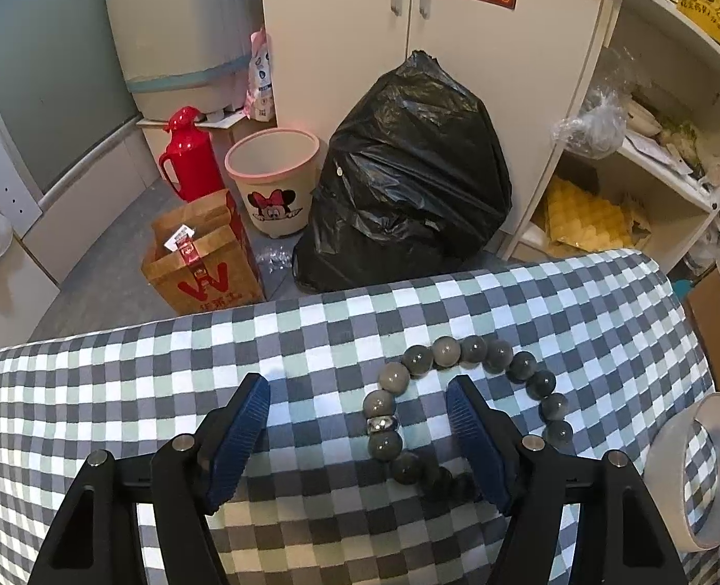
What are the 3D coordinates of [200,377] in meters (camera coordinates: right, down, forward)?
(-0.066, 0.035, 0.118)

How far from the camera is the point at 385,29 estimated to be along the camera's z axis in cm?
47.3

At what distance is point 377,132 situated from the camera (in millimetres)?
544

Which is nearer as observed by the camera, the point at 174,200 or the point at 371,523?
the point at 371,523

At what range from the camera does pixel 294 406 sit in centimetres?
11.4

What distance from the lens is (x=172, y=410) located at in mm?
110

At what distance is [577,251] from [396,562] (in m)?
0.808

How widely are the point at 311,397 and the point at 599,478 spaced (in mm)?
104

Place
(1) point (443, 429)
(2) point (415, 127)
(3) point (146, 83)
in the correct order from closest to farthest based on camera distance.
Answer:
(1) point (443, 429), (2) point (415, 127), (3) point (146, 83)

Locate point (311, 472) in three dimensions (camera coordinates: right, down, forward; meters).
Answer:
(-0.017, 0.064, 0.101)

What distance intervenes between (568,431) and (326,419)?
0.101m

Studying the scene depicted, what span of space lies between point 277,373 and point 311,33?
73.0 cm

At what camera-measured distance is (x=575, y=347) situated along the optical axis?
12.5 cm

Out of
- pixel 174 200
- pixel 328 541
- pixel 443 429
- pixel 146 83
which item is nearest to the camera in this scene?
pixel 328 541

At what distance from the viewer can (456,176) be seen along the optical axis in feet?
1.757

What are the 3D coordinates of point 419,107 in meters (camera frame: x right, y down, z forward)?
(0.105, -0.325, 0.489)

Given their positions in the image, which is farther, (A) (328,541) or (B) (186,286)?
(B) (186,286)

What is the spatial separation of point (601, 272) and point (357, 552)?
0.183 meters

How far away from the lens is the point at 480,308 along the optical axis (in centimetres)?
13.5

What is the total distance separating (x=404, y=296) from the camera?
139 millimetres

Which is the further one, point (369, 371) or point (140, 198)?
point (140, 198)

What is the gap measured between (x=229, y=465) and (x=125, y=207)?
4.200 ft

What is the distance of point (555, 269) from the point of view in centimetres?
14.7
